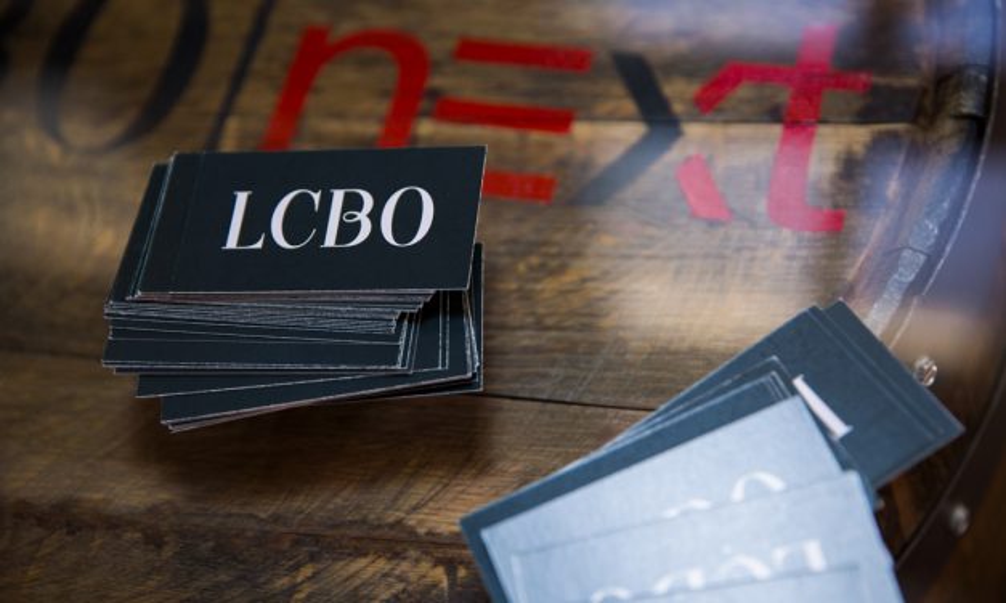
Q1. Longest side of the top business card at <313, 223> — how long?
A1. 3.4 inches

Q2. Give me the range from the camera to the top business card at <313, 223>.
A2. 18.2 inches

